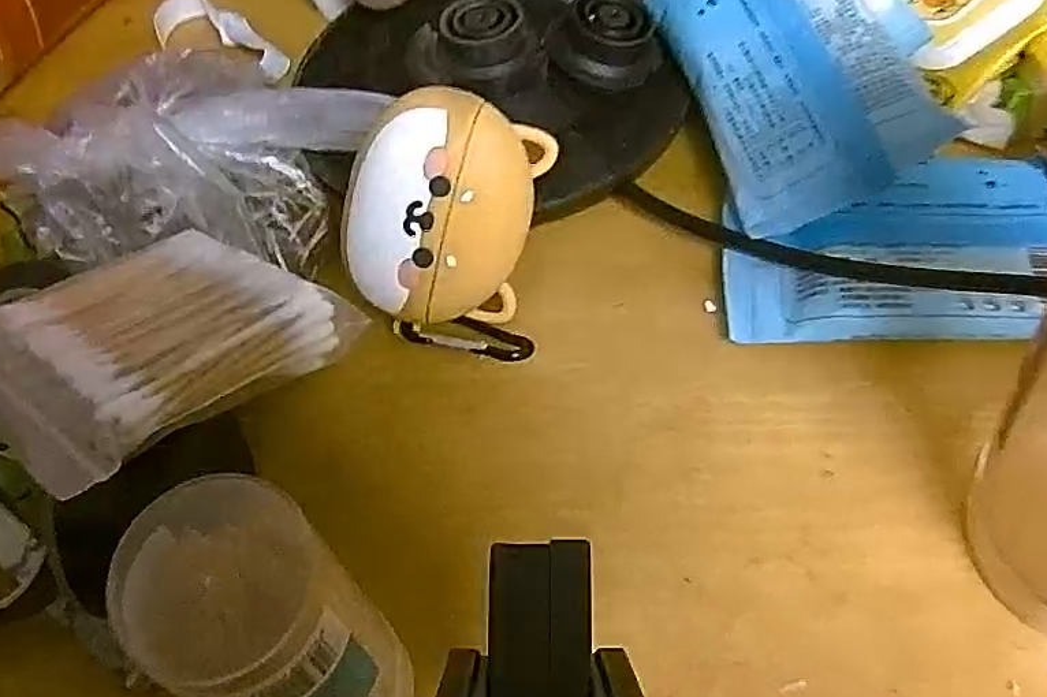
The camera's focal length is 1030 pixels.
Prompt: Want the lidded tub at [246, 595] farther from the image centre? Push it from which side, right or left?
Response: right

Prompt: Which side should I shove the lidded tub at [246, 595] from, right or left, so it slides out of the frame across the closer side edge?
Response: right

